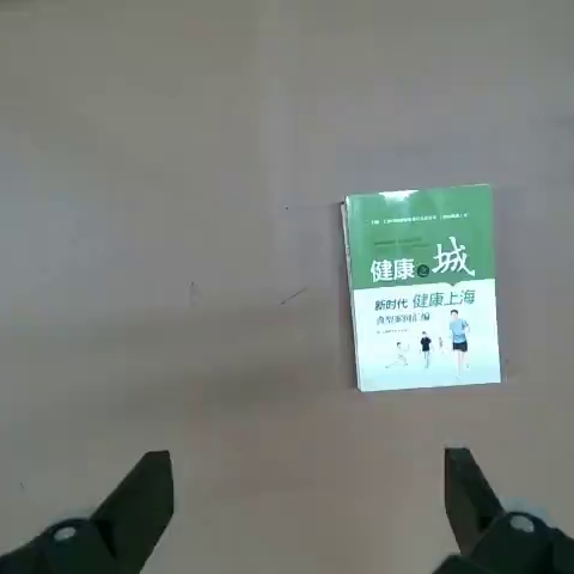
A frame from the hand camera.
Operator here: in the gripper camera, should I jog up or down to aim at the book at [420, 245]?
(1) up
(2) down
1
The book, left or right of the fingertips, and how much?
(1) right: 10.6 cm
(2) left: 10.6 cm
1
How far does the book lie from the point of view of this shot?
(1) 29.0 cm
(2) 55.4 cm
2
